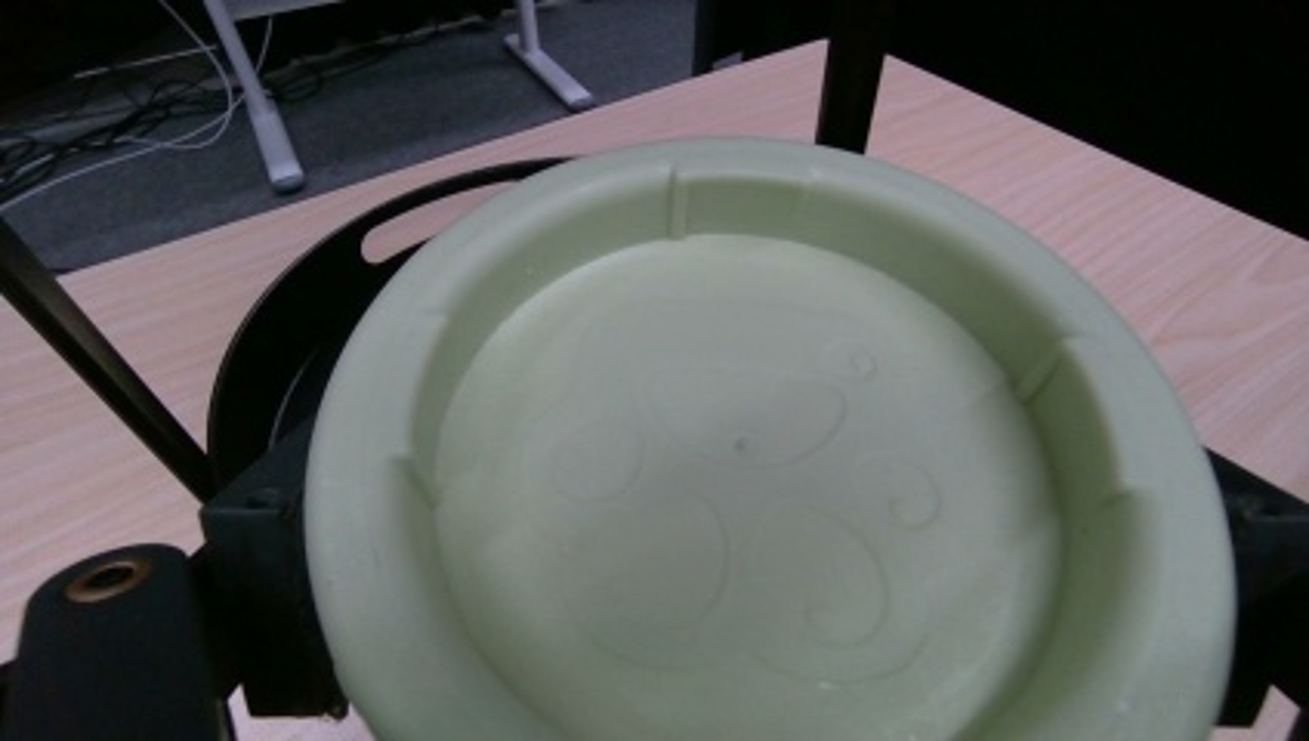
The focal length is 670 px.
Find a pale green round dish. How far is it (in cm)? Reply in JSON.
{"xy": [761, 483], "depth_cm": 7.4}
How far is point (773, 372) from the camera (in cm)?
8.2
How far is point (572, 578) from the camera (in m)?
0.07
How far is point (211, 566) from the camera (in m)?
0.06
